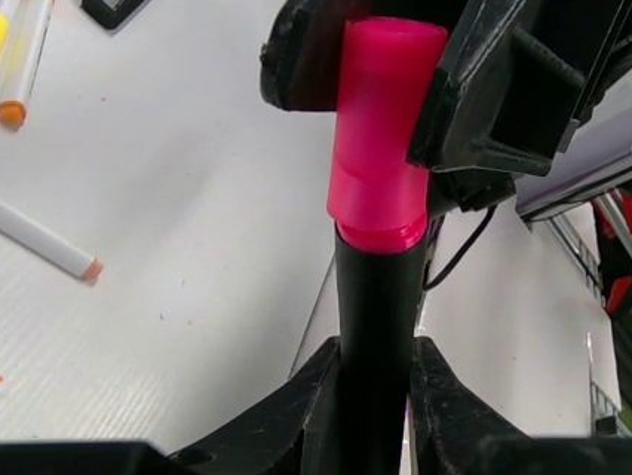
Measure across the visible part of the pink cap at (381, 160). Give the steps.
Real span ≈ 3.8 cm
Endpoints: (372, 251), (397, 19)
Apparent span = sqrt((397 - 372)^2 + (251 - 19)^2) = 233 px
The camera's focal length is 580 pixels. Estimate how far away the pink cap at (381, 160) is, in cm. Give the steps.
Distance from the camera = focal length * real span / apparent span = 580 * 3.8 / 233 = 9.5 cm
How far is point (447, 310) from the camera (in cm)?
60.5
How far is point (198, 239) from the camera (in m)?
0.372
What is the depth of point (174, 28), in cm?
42.7
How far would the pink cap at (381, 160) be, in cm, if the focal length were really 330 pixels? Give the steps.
Distance from the camera = focal length * real span / apparent span = 330 * 3.8 / 233 = 5.4 cm
